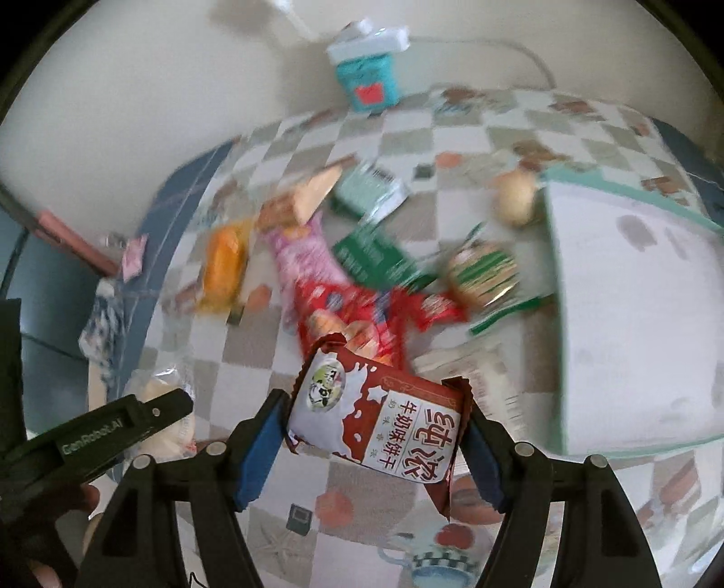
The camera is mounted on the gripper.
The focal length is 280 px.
Prompt: What's the as-the-crow-flies distance from the red cookie pack located at 385,416 to the point at 245,153?
Response: 50.7 centimeters

Prompt: Depth of the red cookie pack located at 385,416 from the viewer?
Response: 9.5 centimeters

Prompt: Compare the depth of the point at 359,183 and the point at 245,153. Which is farther?
Response: The point at 245,153

Prompt: What's the camera's distance to the point at 510,446?
Response: 7.3 centimeters

Prompt: Checking: how far is the point at 239,322 from my camera right now?
Response: 25.8 centimeters

Prompt: I want to know how far the point at 359,183 is from the point at 510,446.
Response: 24.2 centimeters

Prompt: What depth would a depth sensor at the camera report for the point at 522,392?
Response: 16.5 centimeters

Prompt: Estimate depth: the point at 228,195.
Response: 36.0 centimeters

